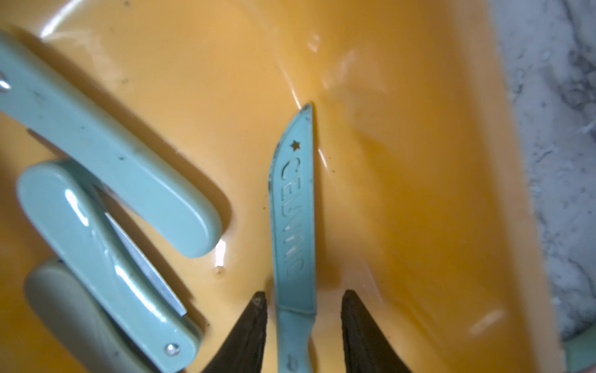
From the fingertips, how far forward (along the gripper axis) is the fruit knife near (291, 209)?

11 millimetres

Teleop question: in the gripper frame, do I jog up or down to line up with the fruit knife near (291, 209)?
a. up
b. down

a.

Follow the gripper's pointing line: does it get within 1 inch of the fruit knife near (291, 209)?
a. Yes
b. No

b.

